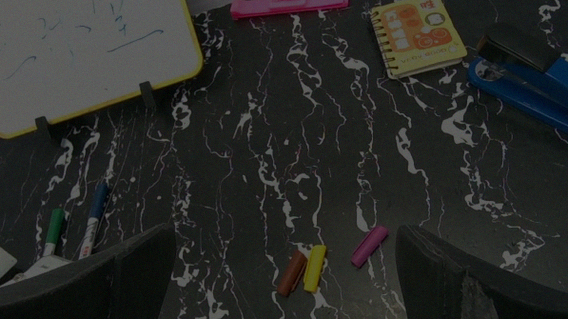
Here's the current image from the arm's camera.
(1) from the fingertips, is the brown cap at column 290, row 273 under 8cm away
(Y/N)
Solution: N
